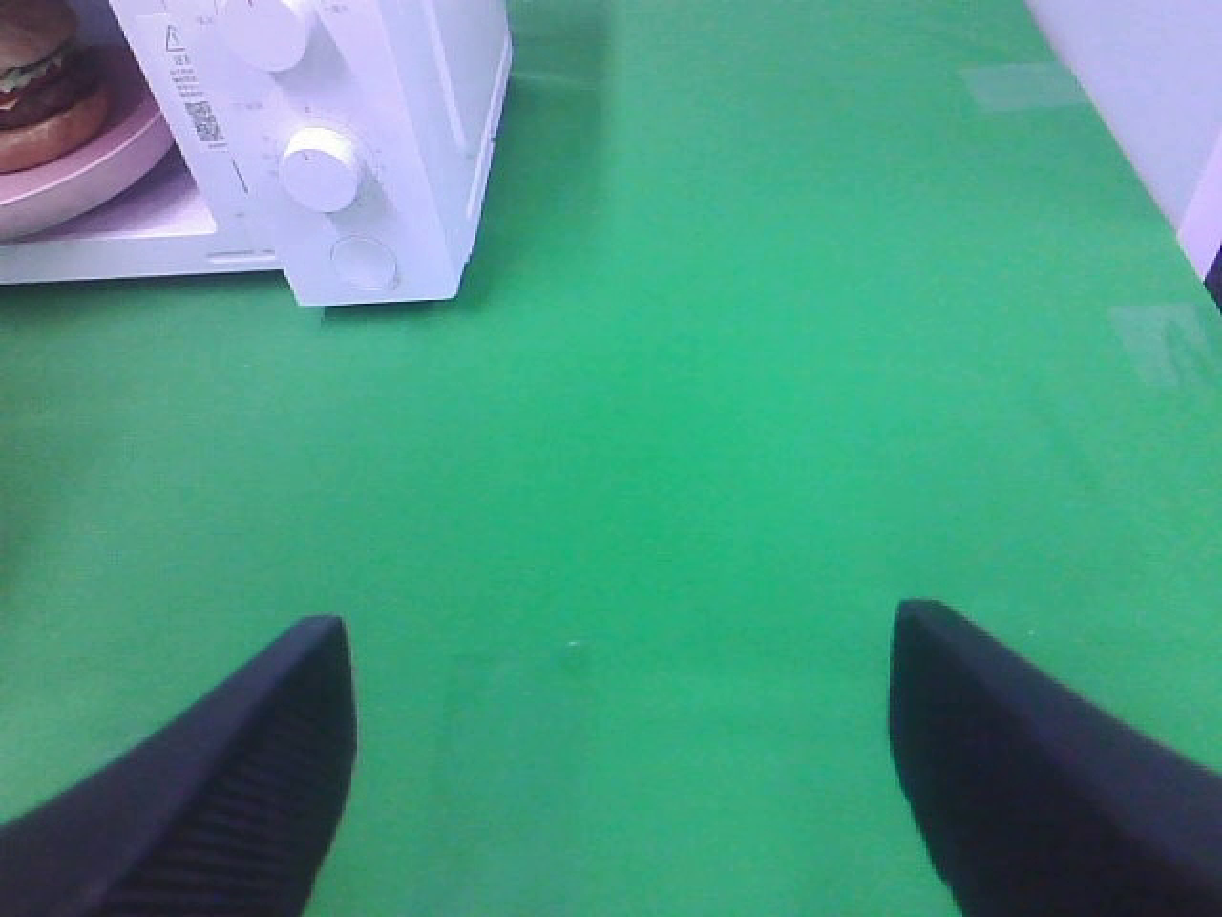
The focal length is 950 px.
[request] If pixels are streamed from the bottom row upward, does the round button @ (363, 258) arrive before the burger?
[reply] yes
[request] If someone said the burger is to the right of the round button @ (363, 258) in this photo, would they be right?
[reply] no
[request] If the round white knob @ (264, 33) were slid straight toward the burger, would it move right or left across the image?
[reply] left
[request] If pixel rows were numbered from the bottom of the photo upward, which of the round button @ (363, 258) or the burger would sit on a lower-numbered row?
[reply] the round button
